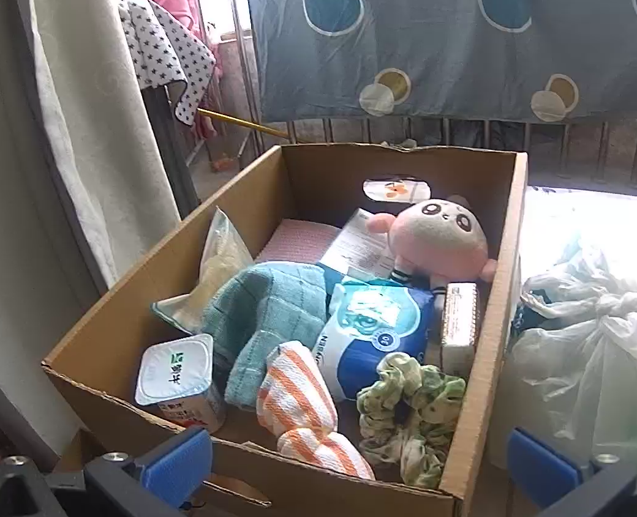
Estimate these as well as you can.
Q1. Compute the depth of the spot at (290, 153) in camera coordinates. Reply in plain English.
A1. It's roughly 553 mm from the lens.

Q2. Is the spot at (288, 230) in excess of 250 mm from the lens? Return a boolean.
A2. true

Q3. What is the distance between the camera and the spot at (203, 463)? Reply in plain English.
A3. The depth is 121 mm.

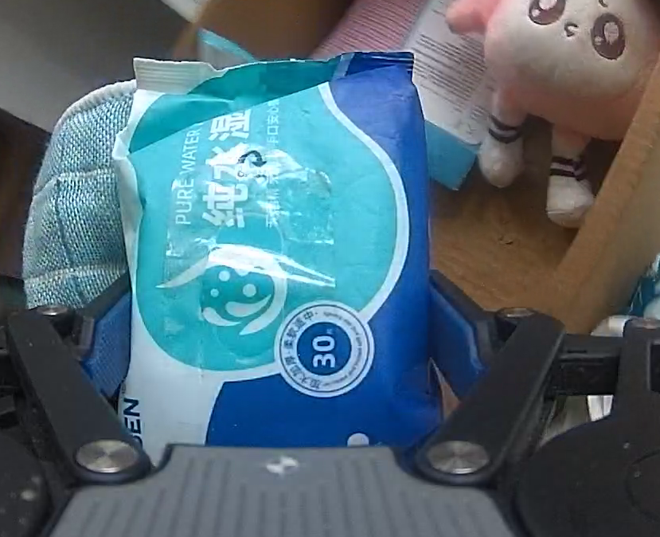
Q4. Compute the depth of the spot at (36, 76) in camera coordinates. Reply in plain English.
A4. It's roughly 690 mm from the lens.

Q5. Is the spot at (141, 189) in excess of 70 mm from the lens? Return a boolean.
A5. true

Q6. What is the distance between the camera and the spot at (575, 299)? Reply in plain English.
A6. The depth is 196 mm.

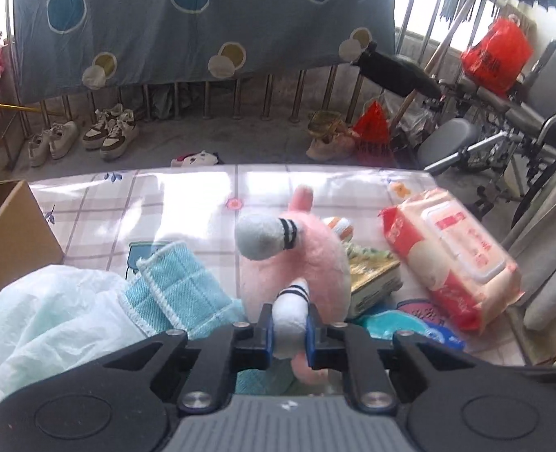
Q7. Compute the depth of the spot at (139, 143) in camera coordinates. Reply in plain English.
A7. It's roughly 1207 mm from the lens.

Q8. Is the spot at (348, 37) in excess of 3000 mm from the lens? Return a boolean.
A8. false

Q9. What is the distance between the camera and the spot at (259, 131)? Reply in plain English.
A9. The depth is 1363 mm.

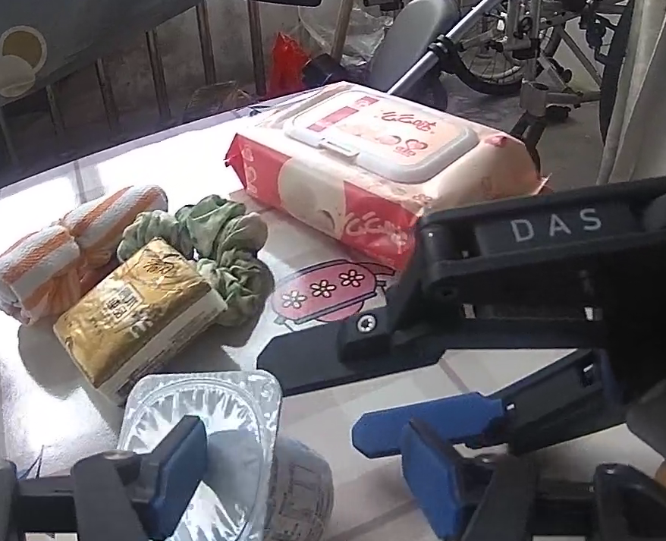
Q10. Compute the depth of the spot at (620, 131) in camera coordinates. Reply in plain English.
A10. It's roughly 975 mm from the lens.

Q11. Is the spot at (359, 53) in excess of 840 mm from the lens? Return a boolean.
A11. true

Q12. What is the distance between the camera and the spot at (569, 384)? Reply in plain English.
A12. The depth is 188 mm.

